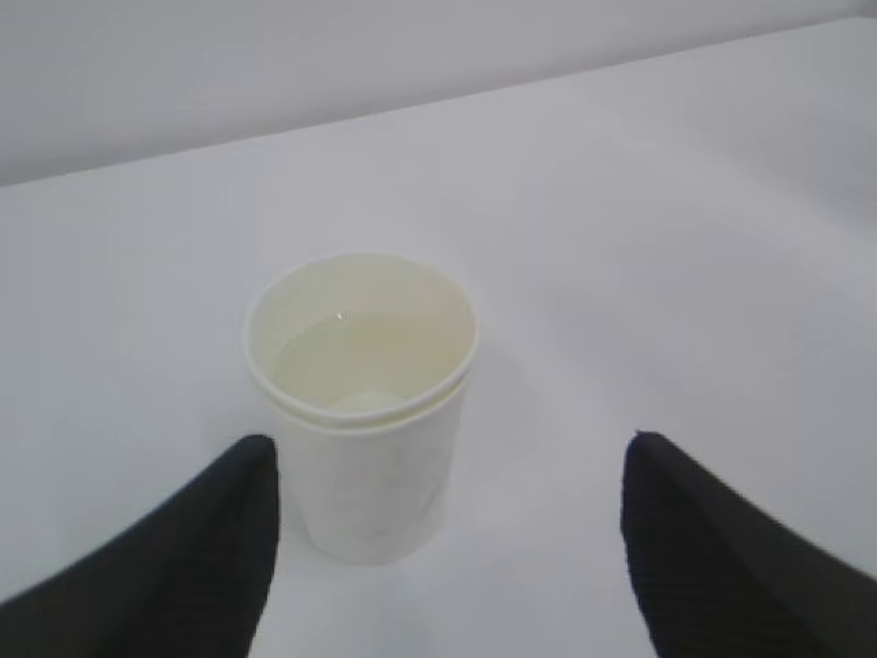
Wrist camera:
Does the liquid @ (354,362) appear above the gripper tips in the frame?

yes

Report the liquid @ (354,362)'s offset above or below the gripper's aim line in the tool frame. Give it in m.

0.031 m down

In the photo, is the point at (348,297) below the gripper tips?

no

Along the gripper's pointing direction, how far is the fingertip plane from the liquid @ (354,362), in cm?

11.4 cm

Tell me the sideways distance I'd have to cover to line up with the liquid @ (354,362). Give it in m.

0.033 m to the left

